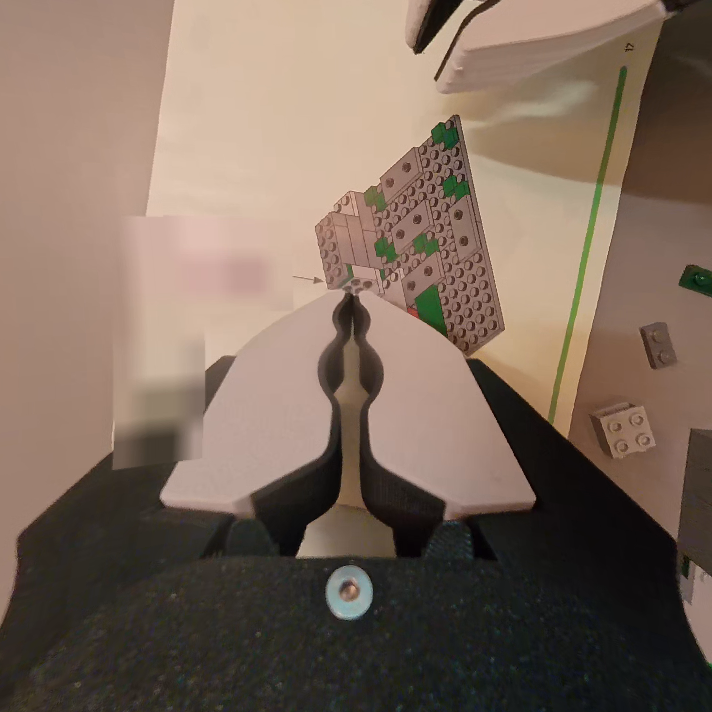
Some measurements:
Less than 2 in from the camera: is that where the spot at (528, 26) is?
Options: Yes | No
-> No
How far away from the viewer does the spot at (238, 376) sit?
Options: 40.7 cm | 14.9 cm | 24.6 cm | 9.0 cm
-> 9.0 cm
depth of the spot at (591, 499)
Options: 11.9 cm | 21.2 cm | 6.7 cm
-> 6.7 cm
